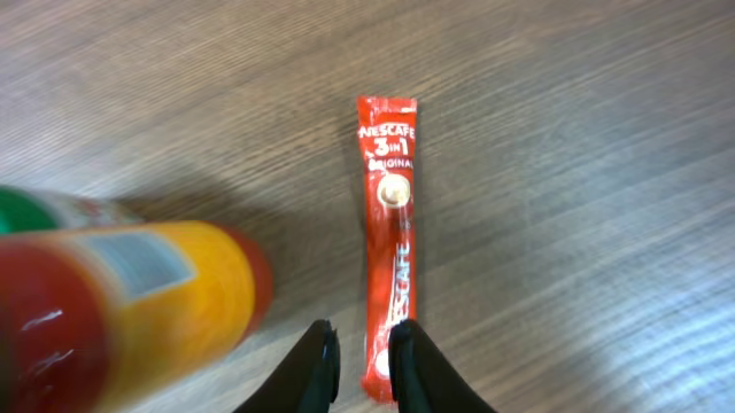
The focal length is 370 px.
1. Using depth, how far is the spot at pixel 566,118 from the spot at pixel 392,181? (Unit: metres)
~0.104 m
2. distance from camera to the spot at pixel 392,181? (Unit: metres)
~0.185 m
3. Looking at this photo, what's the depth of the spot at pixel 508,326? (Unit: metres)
~0.193 m
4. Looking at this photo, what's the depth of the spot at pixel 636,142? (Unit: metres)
~0.201 m
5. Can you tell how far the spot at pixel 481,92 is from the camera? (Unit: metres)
~0.204 m
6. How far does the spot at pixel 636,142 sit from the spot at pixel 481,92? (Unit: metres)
~0.089 m
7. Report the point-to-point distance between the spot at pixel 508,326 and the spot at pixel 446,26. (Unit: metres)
~0.166 m
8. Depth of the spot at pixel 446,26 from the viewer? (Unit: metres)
~0.207 m
